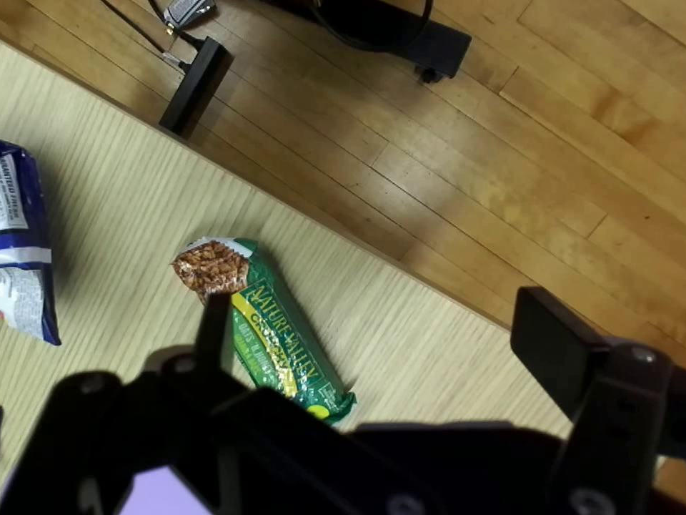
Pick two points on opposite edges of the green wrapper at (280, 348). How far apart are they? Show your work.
Actual size ≈ 12.7 cm
Edge pixels: (202, 238), (333, 421)
Size in the image = √((333 − 202)² + (421 − 238)²) = 225 px
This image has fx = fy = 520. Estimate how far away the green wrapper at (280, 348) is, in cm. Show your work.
Depth = focal length × actual size / size in the image = 520 × 12.7 / 225 = 29.4 cm
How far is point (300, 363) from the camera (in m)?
0.290
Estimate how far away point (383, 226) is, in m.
1.012
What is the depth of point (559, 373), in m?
0.131
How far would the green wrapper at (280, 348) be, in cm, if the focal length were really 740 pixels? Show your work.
Depth = focal length × actual size / size in the image = 740 × 12.7 / 225 = 41.8 cm
